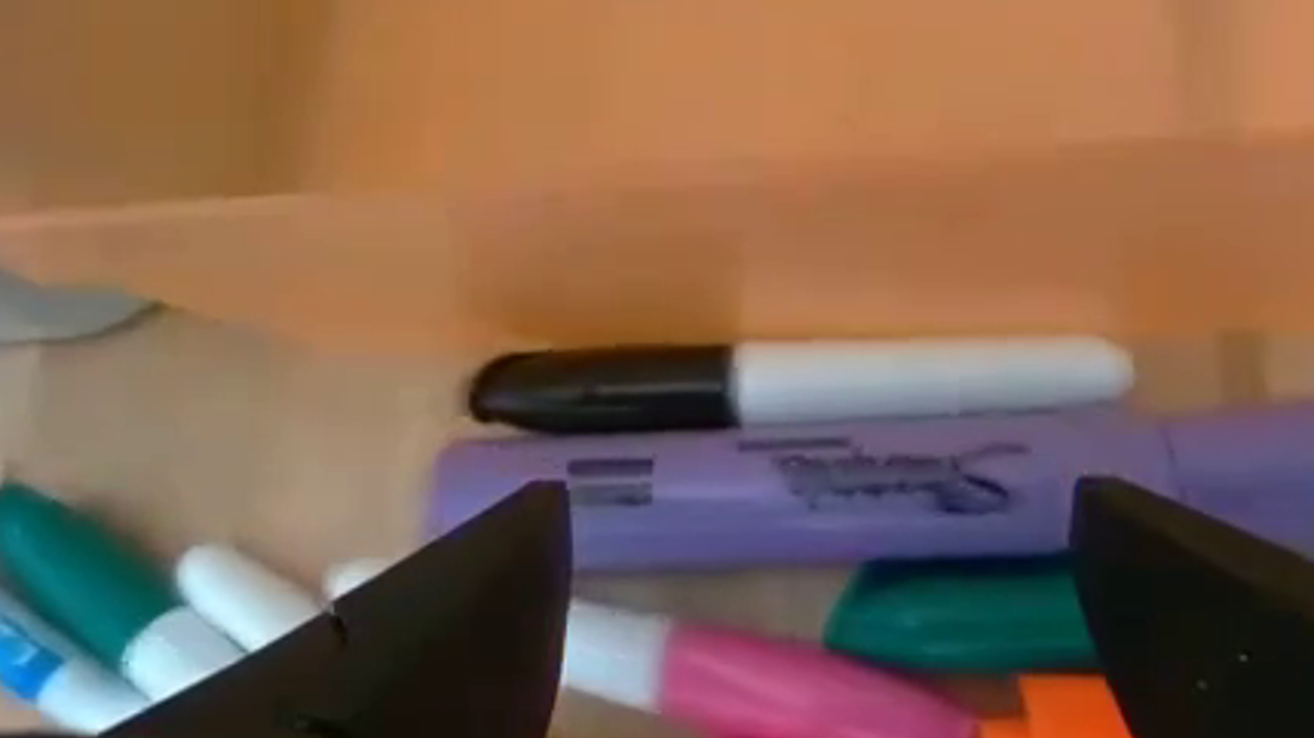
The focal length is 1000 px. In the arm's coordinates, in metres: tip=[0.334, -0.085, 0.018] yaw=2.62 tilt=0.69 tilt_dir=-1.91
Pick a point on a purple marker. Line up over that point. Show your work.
Purple marker: pixel (932, 482)
Where the gripper would land: (821, 530)
Offset right in the picture ≈ 0.014 m
Offset up in the picture ≈ 0.006 m
Picture right, in the arm's axes = (cos(yaw), sin(yaw)) = (cos(2.62), sin(2.62)) = (-0.867, 0.498)
Picture up, in the arm's axes = (-sin(yaw), cos(yaw)) = (-0.498, -0.867)
Move = offset right · picture right + offset up · picture up = 0.014 · (-0.867, 0.498) + 0.006 · (-0.498, -0.867) = (-0.015, 0.002) m
New position = tip + move = (0.334, -0.085) + (-0.015, 0.002) = (0.319, -0.083) m
Length of the move = √((-0.015)² + 0.002²) = 0.015 m
Lined up before the move (within 0.02 m)? 0.015 < 0.02, so yes
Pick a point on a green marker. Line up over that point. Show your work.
Green marker: pixel (90, 571)
Where the gripper would land: (821, 530)
Offset right in the picture ≈ -0.109 m
Offset up in the picture ≈ -0.003 m
Picture right, in the arm's axes = (cos(yaw), sin(yaw)) = (cos(2.62), sin(2.62)) = (-0.867, 0.498)
Picture up, in the arm's axes = (-sin(yaw), cos(yaw)) = (-0.498, -0.867)
Move = offset right · picture right + offset up · picture up = -0.109 · (-0.867, 0.498) + (-0.003) · (-0.498, -0.867) = (0.096, -0.052) m
New position = tip + move = (0.334, -0.085) + (0.096, -0.052) = (0.430, -0.137) m
Length of the move = √(0.096² + (-0.052)²) = 0.109 m
Lined up before the move (within 0.02 m)? 0.109 ≥ 0.02, so no
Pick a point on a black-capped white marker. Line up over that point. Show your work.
Black-capped white marker: pixel (791, 387)
Where the gripper would land: (821, 530)
Offset right in the picture ≈ -0.004 m
Offset up in the picture ≈ 0.019 m
Picture right, in the arm's axes = (cos(yaw), sin(yaw)) = (cos(2.62), sin(2.62)) = (-0.867, 0.498)
Picture up, in the arm's axes = (-sin(yaw), cos(yaw)) = (-0.498, -0.867)
Move = offset right · picture right + offset up · picture up = -0.004 · (-0.867, 0.498) + 0.019 · (-0.498, -0.867) = (-0.006, -0.018) m
New position = tip + move = (0.334, -0.085) + (-0.006, -0.018) = (0.328, -0.103) m
Length of the move = √((-0.006)² + (-0.018)²) = 0.019 m
Lined up before the move (within 0.02 m)? 0.019 < 0.02, so yes
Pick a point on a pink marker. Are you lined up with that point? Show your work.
Pink marker: pixel (761, 687)
Where the gripper would land: (821, 530)
Offset right in the picture ≈ -0.008 m
Offset up in the picture ≈ -0.018 m
Picture right, in the arm's axes = (cos(yaw), sin(yaw)) = (cos(2.62), sin(2.62)) = (-0.867, 0.498)
Picture up, in the arm's axes = (-sin(yaw), cos(yaw)) = (-0.498, -0.867)
Move = offset right · picture right + offset up · picture up = -0.008 · (-0.867, 0.498) + (-0.018) · (-0.498, -0.867) = (0.016, 0.012) m
New position = tip + move = (0.334, -0.085) + (0.016, 0.012) = (0.350, -0.073) m
Length of the move = √(0.016² + 0.012²) = 0.02000 m
Lined up (within 0.02 m)? 0.02000 ≥ 0.02, so no
